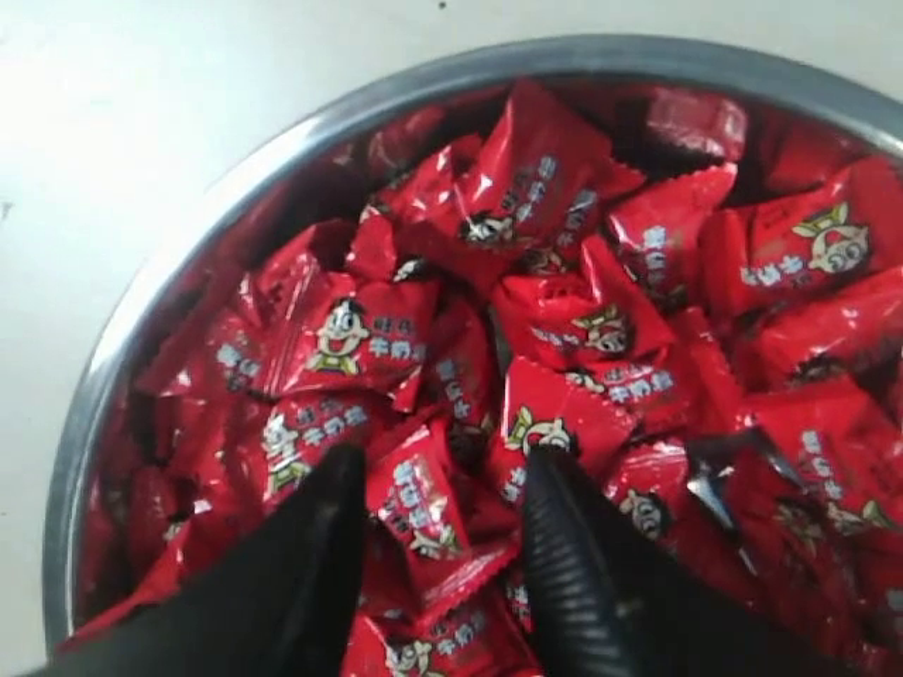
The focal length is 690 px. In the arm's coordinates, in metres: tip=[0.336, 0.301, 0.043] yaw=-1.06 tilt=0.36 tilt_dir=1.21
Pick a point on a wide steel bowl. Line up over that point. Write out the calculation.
Wide steel bowl: at (284, 184)
Where the gripper would land: (485, 432)
Error right in the image ≈ -0.044 m
Error up in the image ≈ 0.056 m
Image right, in the arm's axes = (cos(yaw), sin(yaw)) = (cos(-1.06), sin(-1.06)) = (0.489, -0.872)
Image up, in the arm's axes = (-sin(yaw), cos(yaw)) = (0.872, 0.489)
Move = error right * image right + error up * image up = -0.044 * (0.489, -0.872) + 0.056 * (0.872, 0.489) = (0.027, 0.066) m
Target = tip + move = (0.336, 0.301) + (0.027, 0.066) = (0.363, 0.367) m
Length of the move = sqrt(0.027^2 + 0.066^2) = 0.071 m
Lined up before moving (within 0.02 m)? 0.071 >= 0.02, so no
